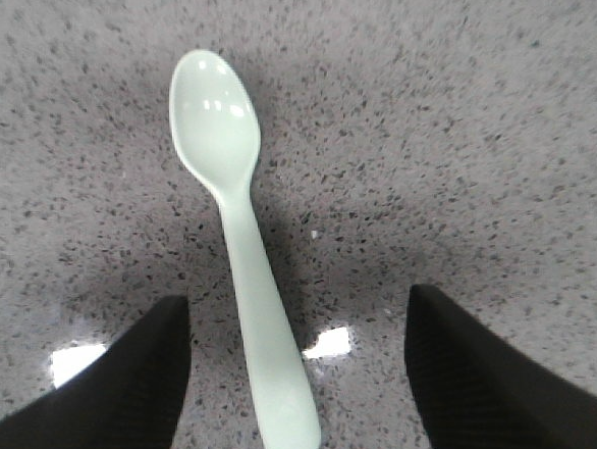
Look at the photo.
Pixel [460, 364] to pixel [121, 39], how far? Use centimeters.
19.2 cm
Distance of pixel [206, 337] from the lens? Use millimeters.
213 mm
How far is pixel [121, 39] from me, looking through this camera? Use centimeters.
21.4 cm
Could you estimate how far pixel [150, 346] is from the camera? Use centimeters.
9.2 cm
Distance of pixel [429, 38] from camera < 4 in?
no
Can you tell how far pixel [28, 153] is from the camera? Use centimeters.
20.7 cm
